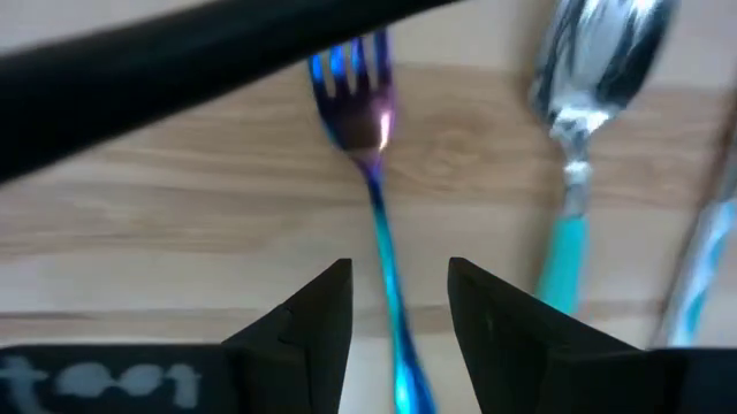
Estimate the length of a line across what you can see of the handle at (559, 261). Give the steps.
Actual span ≈ 1.7 cm
Endpoints: (546, 259), (583, 266)
Apparent span = sqrt((583 - 546)^2 + (266 - 259)^2) = 38 px
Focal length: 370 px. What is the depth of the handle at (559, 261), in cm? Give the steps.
Depth = focal length * actual span / apparent span = 370 * 1.7 / 38 = 16.6 cm
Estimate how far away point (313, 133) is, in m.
0.14
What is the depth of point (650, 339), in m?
0.19
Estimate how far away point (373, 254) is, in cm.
15.9
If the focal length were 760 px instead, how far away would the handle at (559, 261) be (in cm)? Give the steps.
Depth = focal length * actual span / apparent span = 760 * 1.7 / 38 = 34.0 cm
